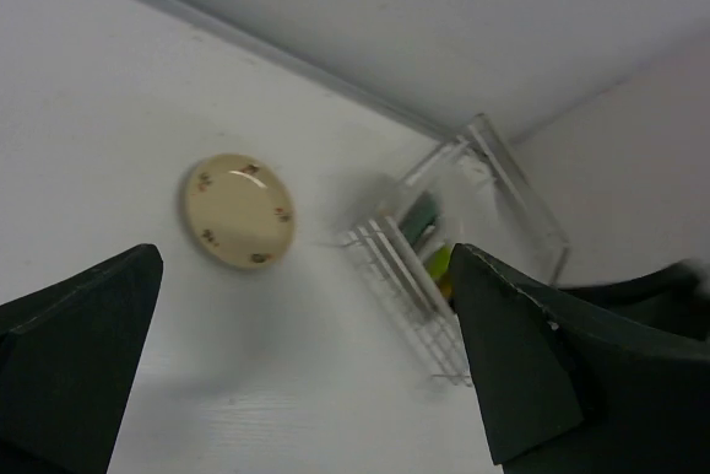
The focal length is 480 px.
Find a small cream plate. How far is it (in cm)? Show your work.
Position in the image: (237, 200)
Edges: (209, 159), (270, 262)
Size in pixels = sqrt((270 - 209)^2 + (262 - 159)^2) = 120 px
Actual size ≈ 14.6 cm
Depth = focal length * actual size / size in pixels = 480 * 14.6 / 120 = 58.4 cm
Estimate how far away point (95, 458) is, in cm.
10.7
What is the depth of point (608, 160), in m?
0.864
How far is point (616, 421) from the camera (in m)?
0.066
